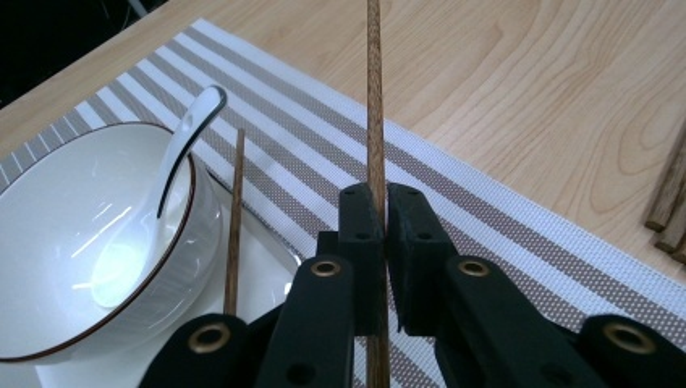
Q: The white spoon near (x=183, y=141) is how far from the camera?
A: About 6.2 inches
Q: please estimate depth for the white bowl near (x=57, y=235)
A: About 7.3 inches
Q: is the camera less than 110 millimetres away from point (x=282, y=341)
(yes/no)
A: Yes
